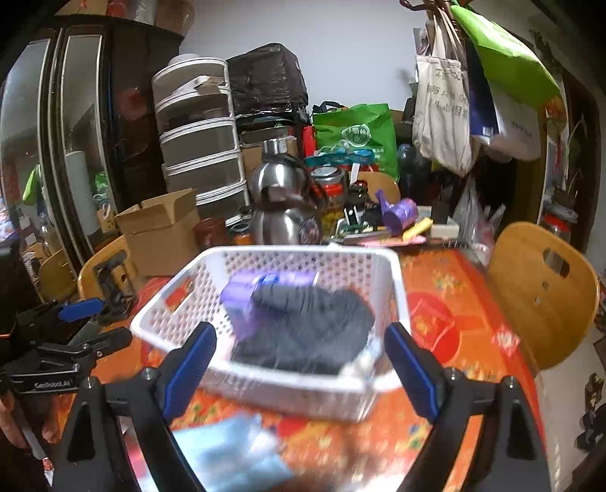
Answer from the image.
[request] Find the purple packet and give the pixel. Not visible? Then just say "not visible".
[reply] (246, 299)
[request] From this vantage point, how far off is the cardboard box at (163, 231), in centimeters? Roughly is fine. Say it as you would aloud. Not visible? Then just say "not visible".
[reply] forty-nine centimetres
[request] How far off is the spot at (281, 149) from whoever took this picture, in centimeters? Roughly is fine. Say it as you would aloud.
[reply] forty-three centimetres
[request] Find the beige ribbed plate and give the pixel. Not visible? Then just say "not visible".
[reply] not visible
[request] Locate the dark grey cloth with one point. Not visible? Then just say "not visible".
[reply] (311, 329)
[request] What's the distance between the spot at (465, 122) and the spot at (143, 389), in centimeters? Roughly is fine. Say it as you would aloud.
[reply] eighty-three centimetres
